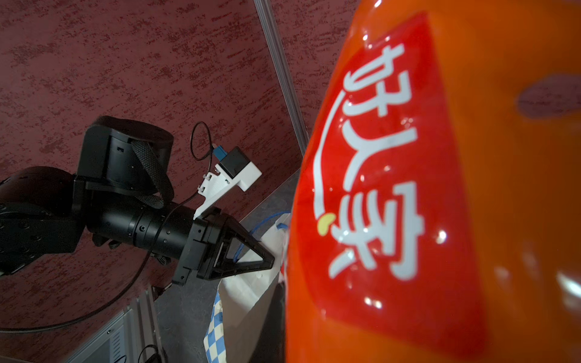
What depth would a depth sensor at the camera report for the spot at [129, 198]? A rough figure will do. 9 in
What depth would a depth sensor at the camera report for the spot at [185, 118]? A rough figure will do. 23 in
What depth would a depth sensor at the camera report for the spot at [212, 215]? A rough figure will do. 10 in
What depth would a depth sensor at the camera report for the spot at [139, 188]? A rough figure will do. 8 in
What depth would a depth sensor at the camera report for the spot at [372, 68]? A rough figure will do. 3 in
